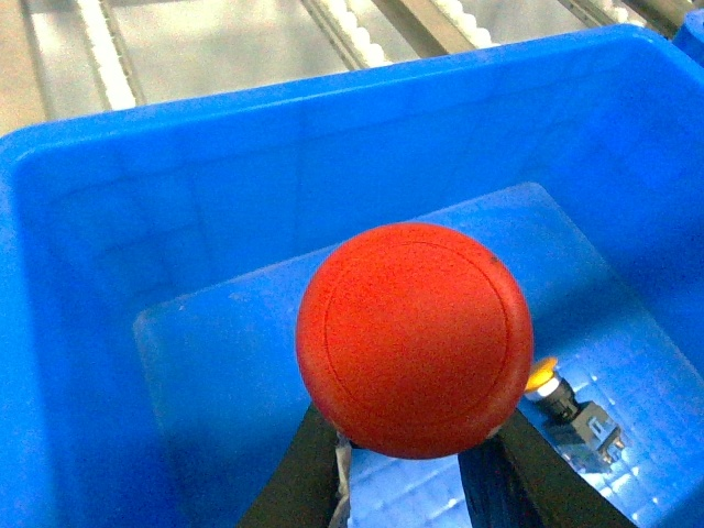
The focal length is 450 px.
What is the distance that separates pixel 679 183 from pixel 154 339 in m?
0.408

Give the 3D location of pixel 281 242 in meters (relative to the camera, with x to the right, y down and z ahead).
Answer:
(-0.063, -0.024, 0.332)

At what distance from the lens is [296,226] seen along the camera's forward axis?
0.322 m

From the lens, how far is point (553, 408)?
0.310 meters

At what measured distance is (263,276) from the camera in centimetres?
34.7

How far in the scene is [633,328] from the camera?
392 millimetres

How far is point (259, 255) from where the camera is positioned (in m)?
0.334

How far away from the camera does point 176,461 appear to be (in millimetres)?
280

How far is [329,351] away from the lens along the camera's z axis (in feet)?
0.214

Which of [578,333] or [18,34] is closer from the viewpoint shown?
[578,333]

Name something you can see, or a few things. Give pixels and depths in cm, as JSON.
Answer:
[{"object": "red button", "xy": [415, 338], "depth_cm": 6.6}]

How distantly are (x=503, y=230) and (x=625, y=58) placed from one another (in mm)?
163

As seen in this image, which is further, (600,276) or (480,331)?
(600,276)

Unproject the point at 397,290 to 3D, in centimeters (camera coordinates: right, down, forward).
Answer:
(0.5, 0.2, 6.8)

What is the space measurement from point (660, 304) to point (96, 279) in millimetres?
436

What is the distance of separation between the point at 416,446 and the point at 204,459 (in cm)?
26.3

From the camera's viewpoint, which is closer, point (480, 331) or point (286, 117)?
point (480, 331)

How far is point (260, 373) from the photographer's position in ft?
1.032
